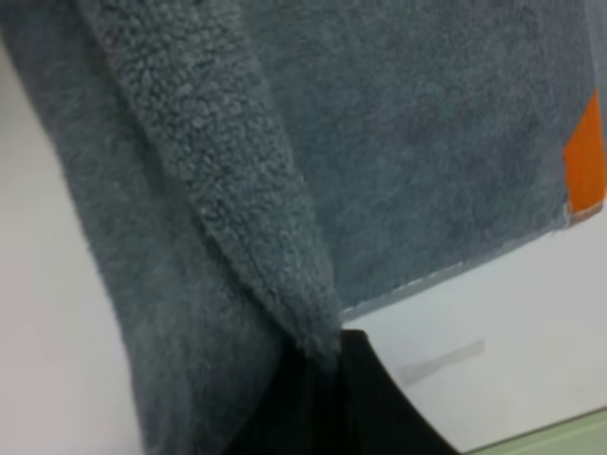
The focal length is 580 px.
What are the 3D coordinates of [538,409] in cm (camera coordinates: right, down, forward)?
(10.8, 8.4, 27.2)

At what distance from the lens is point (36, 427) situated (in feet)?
0.76

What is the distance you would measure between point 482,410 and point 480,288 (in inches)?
2.41

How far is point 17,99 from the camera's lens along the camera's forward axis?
0.640 feet

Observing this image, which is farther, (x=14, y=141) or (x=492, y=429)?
(x=492, y=429)

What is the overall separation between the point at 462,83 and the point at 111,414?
18.7cm

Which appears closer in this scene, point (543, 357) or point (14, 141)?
point (14, 141)

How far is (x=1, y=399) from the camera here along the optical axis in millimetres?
224

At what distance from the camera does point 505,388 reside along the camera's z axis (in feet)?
0.87

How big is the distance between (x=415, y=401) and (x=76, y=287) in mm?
152

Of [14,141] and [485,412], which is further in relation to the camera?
[485,412]

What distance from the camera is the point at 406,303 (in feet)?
0.80

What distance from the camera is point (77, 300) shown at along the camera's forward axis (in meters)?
0.22

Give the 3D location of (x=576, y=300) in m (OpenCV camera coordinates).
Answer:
(0.120, 0.032, 0.258)

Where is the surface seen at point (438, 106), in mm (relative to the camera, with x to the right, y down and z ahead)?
(49, -45, 213)

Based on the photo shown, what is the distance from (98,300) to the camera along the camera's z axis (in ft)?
0.72

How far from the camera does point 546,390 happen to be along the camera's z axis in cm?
27.0

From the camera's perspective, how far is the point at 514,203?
233 mm

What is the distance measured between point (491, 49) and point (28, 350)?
0.671ft

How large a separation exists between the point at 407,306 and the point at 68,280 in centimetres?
13.4

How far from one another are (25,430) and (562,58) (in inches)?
9.89
